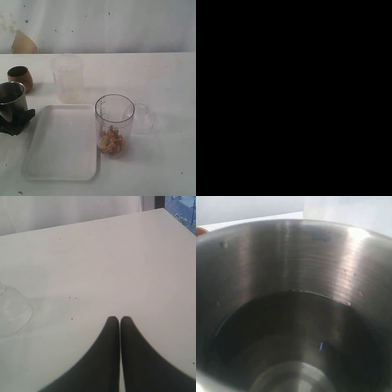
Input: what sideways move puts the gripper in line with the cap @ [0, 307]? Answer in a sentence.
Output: That's 0.182 m left.
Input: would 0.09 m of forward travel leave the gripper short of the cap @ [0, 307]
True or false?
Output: True
